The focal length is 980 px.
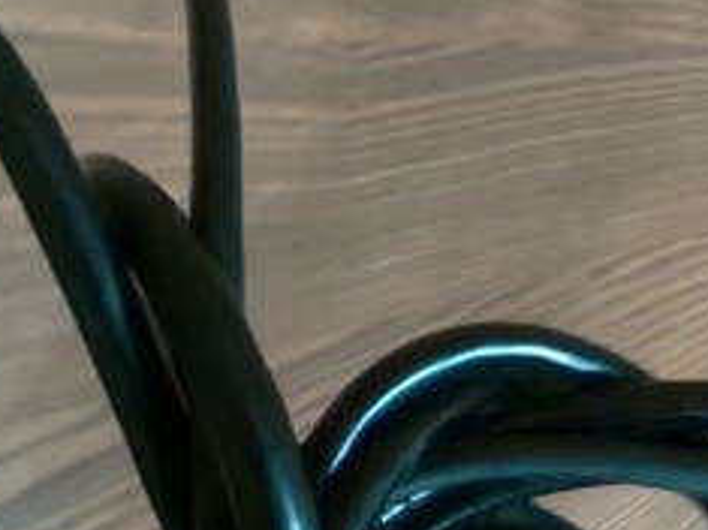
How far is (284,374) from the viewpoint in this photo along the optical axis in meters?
0.289

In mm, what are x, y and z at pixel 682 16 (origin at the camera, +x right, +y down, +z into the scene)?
(129, -98, 390)

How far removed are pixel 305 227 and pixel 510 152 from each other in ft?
0.311

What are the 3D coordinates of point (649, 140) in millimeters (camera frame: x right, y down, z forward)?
(120, -52, 407)

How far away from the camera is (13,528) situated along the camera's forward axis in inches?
9.29

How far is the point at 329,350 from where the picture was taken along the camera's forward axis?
301mm

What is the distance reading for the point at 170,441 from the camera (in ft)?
0.280

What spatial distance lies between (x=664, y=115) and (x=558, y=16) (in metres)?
0.103

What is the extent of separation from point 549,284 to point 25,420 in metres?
0.224

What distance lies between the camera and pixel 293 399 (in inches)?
11.71

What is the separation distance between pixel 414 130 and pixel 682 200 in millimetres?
205

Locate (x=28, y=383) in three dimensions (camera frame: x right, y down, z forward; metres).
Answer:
(-0.075, 0.027, 0.223)

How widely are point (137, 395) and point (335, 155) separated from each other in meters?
0.190

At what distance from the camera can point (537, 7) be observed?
0.316 m

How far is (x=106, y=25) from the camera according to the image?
20.4 cm

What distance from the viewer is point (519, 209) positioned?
353 millimetres

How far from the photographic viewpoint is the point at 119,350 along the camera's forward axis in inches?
3.39
